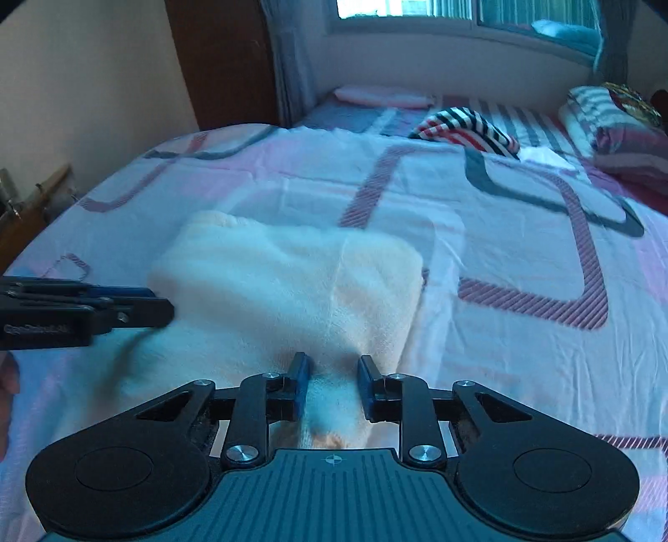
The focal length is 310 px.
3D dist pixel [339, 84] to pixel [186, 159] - 161.4 cm
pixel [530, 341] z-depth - 17.2 cm
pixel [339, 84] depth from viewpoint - 162.0 cm
